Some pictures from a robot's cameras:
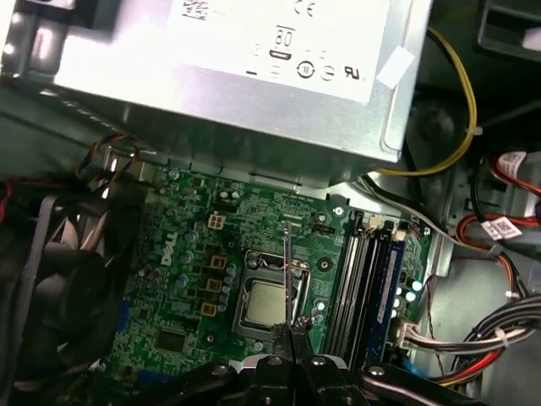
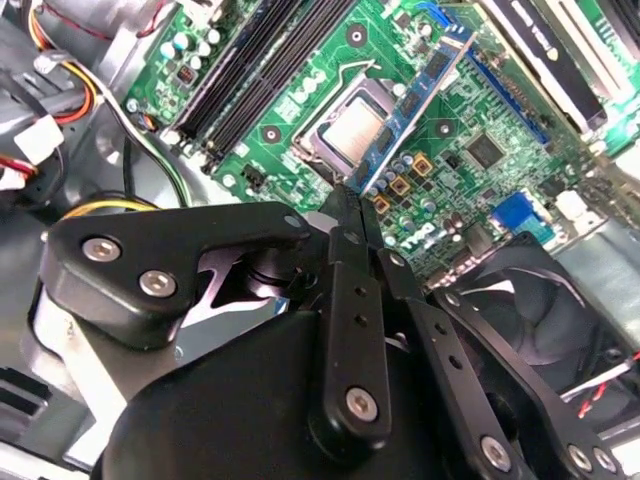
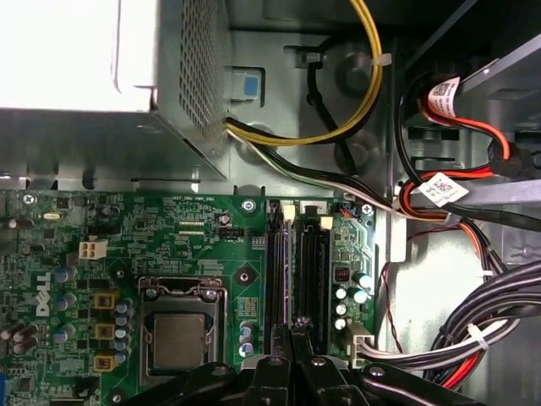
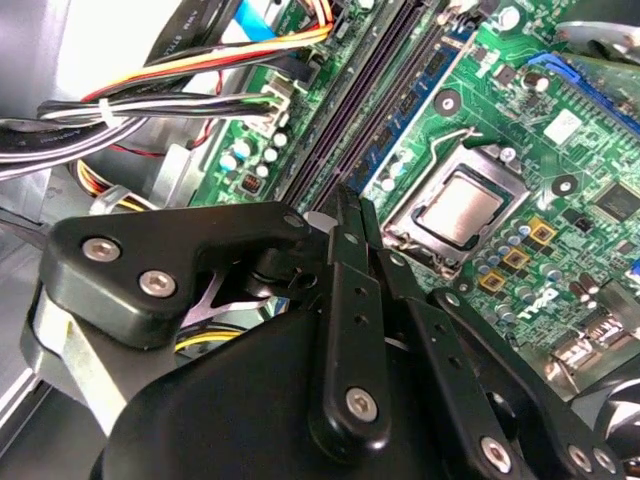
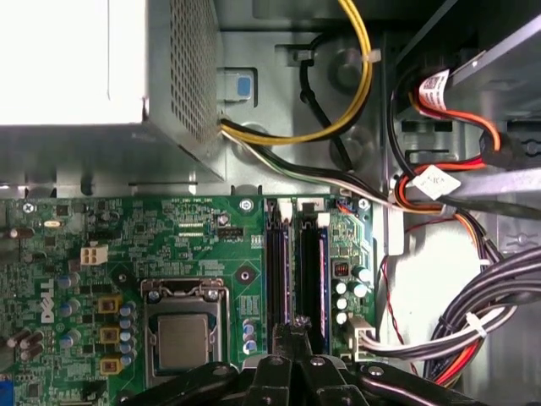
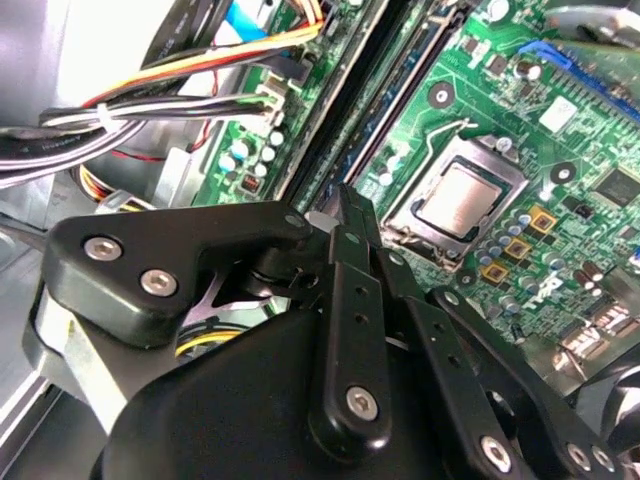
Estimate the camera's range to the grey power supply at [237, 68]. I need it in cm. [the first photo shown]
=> 12.2 cm
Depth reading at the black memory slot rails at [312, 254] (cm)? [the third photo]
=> 19.4 cm
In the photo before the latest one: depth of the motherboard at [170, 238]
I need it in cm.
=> 20.6 cm
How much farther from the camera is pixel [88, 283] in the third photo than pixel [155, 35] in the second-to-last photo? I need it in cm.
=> 13.0 cm
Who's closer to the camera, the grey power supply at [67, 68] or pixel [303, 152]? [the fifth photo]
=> the grey power supply at [67, 68]
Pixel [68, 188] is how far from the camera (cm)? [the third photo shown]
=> 21.0 cm
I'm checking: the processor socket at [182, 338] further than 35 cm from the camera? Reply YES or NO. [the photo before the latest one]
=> NO
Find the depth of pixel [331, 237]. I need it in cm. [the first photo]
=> 26.5 cm
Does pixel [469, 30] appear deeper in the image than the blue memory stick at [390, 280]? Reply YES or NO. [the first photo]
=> NO
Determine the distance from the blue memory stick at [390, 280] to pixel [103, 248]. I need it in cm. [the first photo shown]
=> 19.2 cm
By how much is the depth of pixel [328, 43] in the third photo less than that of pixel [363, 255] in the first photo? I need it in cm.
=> 4.3 cm
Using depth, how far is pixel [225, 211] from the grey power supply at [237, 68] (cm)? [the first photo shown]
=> 15.2 cm
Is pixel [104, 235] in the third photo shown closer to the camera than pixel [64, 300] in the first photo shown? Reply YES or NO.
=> NO
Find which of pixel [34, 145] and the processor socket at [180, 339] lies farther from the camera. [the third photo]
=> the processor socket at [180, 339]
